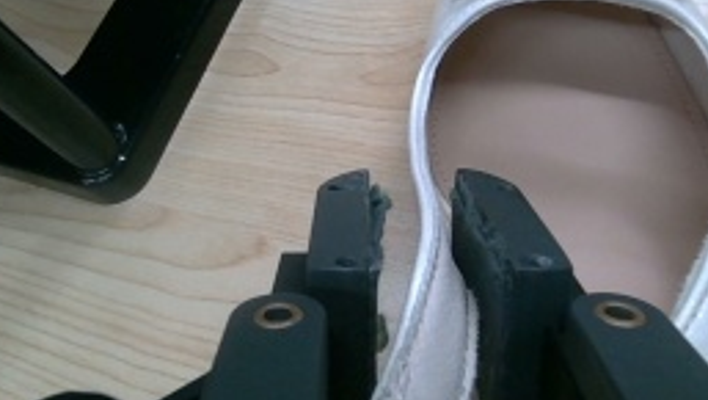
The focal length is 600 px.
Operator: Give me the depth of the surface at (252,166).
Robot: roughly 7.2 inches
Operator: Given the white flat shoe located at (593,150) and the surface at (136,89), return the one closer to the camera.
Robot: the white flat shoe located at (593,150)
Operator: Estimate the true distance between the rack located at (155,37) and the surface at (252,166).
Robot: roughly 2.2 inches
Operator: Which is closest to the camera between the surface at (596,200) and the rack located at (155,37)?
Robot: the surface at (596,200)
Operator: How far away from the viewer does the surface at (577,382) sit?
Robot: roughly 2.7 inches
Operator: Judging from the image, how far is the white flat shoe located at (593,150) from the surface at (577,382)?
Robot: roughly 4.2 inches
